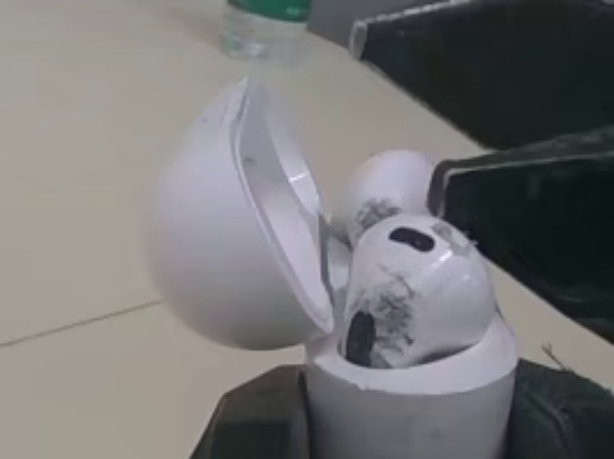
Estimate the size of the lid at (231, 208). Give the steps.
Physical size ≈ 2.4 cm
Opposite edges: (221, 95), (245, 346)
Size in the image = sqrt((245 - 221)^2 + (346 - 95)^2) = 252 px
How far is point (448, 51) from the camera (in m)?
0.118
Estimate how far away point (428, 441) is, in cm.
7.9
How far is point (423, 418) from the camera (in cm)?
7.8
